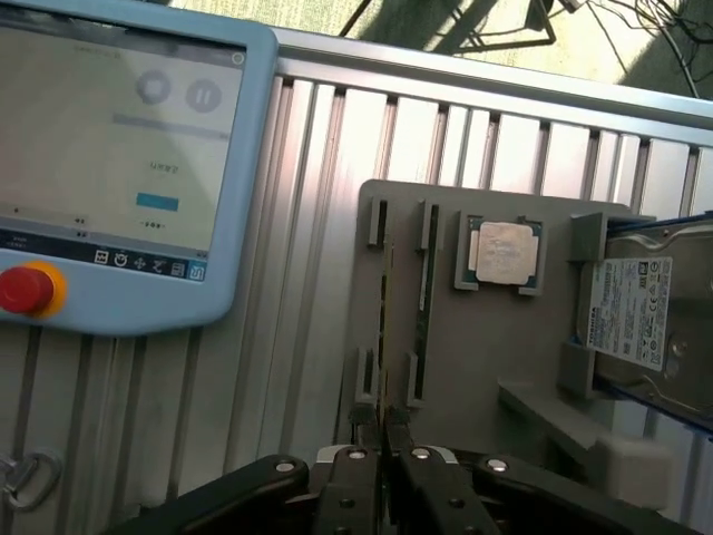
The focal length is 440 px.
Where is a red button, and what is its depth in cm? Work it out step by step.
Position in the image: (26, 287)
Opposite edges: (27, 268), (27, 313)
Size in the image = 313 - 268 = 45 px
Physical size ≈ 2.8 cm
Depth = focal length * physical size / size in the image = 440 * 2.8 / 45 = 27.4 cm
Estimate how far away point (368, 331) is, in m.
0.326
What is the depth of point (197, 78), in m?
0.299
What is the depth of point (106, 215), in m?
0.293
